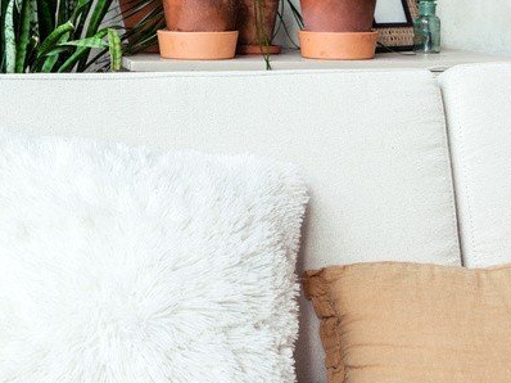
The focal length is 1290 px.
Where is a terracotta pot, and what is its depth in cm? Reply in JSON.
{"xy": [200, 7], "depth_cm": 206.1}
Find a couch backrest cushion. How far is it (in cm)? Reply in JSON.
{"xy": [206, 109], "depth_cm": 159.5}
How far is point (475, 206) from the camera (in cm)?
163.9
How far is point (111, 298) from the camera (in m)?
1.353
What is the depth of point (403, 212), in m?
1.592
